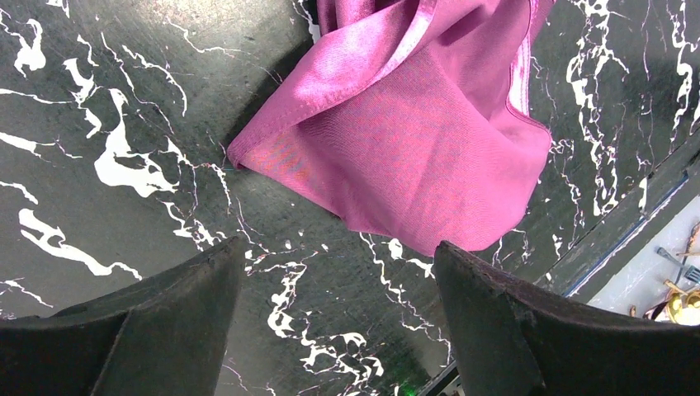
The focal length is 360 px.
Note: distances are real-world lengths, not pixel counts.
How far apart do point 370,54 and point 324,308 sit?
196 mm

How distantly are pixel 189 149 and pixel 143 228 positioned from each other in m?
0.053

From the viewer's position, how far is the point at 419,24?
15.0 cm

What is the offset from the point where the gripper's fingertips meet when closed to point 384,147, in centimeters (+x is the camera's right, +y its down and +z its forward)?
(2.2, -4.4, 2.6)

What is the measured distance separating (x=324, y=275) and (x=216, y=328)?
154 mm

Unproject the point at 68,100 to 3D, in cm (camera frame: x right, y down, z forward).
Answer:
(-12.8, -4.7, 16.5)

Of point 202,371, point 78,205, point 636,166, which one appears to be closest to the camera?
point 202,371

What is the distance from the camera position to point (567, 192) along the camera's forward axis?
367mm

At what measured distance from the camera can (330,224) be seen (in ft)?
0.836

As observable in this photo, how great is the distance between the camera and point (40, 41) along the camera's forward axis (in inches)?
6.04

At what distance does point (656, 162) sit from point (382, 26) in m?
0.450

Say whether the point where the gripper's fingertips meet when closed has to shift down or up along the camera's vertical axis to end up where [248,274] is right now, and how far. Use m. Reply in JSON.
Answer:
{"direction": "down", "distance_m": 0.031}

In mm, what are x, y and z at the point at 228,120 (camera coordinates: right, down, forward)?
(-64, -45, 199)

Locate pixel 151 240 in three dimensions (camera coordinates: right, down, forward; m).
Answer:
(-0.111, 0.022, 0.204)

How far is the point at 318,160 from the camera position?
0.652ft

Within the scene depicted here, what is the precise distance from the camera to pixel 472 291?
0.346 feet

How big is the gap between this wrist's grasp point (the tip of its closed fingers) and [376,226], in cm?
5.9

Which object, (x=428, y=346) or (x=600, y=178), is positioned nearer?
(x=428, y=346)

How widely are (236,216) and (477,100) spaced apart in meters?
0.170

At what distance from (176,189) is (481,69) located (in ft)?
0.643

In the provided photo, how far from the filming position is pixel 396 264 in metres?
0.297

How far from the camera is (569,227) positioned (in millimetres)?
393

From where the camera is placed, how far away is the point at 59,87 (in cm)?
16.1

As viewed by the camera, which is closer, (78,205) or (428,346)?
(78,205)

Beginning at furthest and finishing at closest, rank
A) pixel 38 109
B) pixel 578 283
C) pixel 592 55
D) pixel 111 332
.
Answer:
pixel 578 283
pixel 592 55
pixel 38 109
pixel 111 332

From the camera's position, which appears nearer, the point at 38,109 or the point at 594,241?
the point at 38,109

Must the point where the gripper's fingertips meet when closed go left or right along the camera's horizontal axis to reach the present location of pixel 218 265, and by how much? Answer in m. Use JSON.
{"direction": "left", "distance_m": 0.039}
